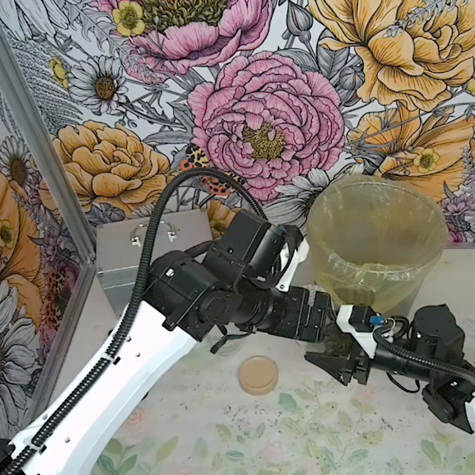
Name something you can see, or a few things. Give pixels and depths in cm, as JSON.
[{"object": "loose beige lid", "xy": [257, 375], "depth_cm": 99.6}, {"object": "yellow bin liner bag", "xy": [375, 238], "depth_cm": 102.3}]
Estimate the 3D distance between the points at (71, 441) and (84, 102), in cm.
80.2
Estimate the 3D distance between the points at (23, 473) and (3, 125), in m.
0.777
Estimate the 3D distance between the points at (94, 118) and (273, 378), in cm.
66.7
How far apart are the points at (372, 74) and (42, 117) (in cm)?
69.4
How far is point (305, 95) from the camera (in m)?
0.961
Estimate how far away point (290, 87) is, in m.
0.951
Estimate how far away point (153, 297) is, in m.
0.448
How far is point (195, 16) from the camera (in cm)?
84.9
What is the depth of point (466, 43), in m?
0.887
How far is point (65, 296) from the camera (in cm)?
117.9
